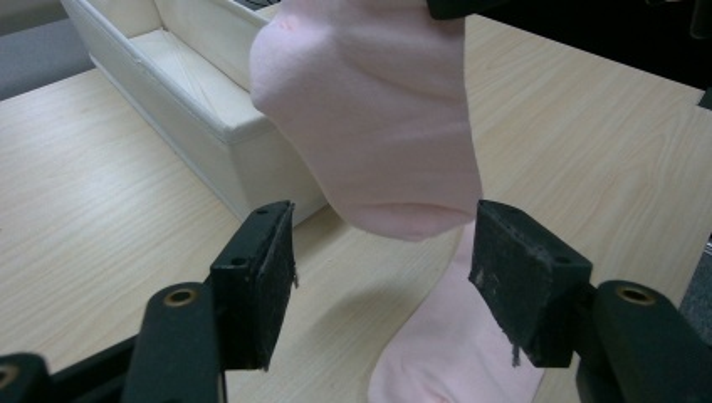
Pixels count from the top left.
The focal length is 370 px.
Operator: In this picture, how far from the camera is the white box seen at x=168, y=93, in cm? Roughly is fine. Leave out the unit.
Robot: 24
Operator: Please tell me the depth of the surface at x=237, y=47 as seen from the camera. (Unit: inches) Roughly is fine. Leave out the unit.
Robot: 14
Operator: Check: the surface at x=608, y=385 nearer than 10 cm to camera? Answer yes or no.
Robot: Yes
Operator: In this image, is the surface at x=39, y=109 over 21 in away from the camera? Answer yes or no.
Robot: No
